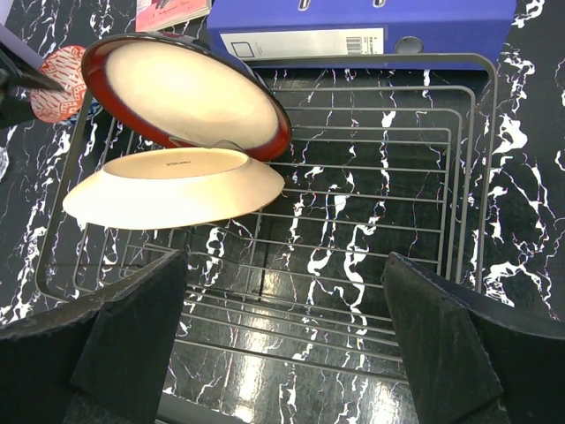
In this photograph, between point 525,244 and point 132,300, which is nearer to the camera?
point 132,300

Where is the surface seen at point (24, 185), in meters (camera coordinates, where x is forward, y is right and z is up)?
(0.539, -0.413, 0.047)

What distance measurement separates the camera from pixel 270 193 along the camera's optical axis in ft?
1.024

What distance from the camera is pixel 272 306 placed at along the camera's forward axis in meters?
0.387

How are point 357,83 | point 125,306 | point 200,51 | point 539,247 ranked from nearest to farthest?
point 125,306 < point 200,51 < point 539,247 < point 357,83

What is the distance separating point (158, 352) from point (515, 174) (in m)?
0.365

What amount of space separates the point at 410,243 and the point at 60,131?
542 millimetres

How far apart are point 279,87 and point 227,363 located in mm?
341

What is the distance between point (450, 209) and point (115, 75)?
0.351m

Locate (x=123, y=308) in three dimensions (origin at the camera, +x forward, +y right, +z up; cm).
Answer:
(9.3, -4.4, -2.5)

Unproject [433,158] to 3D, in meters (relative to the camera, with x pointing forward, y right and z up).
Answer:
(0.369, 0.158, 0.061)

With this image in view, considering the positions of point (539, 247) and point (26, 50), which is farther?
point (26, 50)

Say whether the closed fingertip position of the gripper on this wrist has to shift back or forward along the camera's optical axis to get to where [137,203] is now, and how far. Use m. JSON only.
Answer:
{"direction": "forward", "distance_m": 0.106}

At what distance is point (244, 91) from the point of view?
11.69 inches

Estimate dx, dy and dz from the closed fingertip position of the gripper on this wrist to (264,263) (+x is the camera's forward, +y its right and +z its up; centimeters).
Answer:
(25.0, -2.3, -3.6)

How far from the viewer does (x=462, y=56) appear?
0.350 meters

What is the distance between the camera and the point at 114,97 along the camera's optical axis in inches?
13.78

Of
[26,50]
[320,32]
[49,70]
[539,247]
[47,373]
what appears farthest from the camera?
[26,50]

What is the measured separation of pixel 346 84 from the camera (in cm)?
41.6

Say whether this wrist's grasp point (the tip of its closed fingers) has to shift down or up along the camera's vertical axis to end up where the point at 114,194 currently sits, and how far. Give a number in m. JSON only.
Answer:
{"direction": "up", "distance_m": 0.035}

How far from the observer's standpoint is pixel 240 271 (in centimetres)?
40.6

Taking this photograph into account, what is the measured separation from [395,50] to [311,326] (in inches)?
11.89

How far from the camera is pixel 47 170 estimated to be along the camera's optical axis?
530mm

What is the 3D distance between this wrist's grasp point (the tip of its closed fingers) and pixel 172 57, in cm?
20.9

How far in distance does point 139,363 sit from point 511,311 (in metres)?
0.103

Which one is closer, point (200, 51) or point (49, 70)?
point (200, 51)

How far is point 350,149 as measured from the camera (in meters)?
0.398
